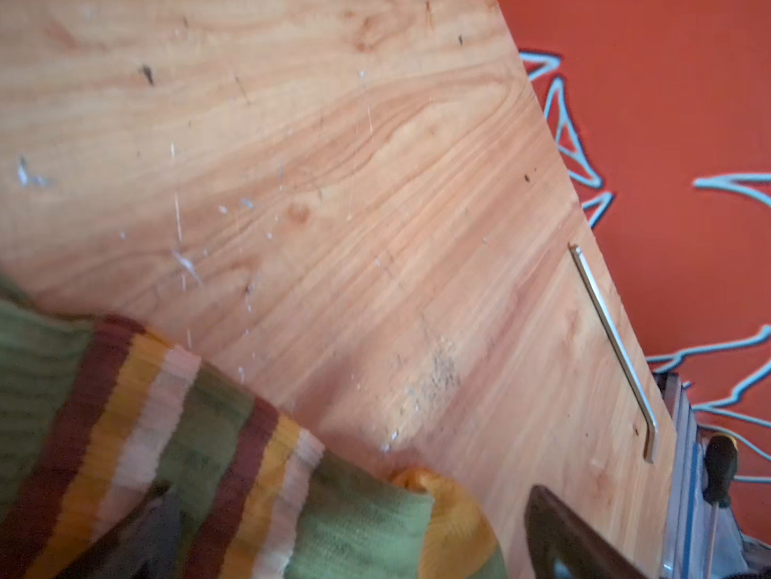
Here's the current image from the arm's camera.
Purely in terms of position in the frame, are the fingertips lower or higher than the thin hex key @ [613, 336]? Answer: lower
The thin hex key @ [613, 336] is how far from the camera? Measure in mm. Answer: 299 mm
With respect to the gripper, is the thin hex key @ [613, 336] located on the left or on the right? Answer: right
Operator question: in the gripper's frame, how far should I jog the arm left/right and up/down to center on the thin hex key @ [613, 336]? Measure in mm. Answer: 226 mm to the right and 70 mm down
